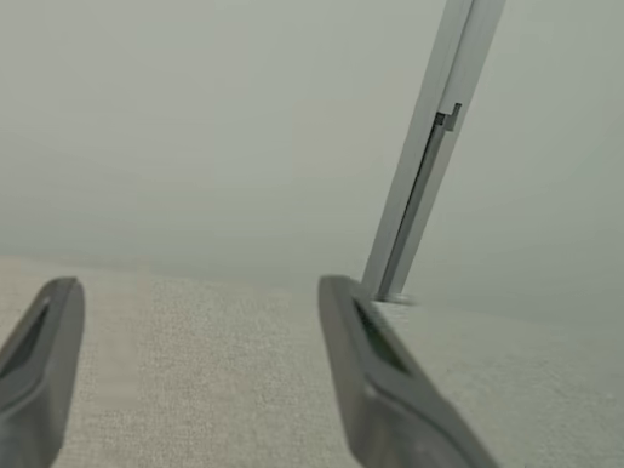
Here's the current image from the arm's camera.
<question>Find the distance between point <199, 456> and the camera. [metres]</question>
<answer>I'd estimate 0.274 m.</answer>
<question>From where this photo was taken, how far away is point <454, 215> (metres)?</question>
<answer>0.804 m.</answer>
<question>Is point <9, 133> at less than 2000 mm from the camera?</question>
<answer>yes</answer>
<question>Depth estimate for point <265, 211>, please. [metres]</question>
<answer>It's 0.733 m away.</answer>
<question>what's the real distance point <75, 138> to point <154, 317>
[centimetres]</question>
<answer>I get 34.3 cm.</answer>
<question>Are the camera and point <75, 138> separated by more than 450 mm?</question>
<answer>yes</answer>
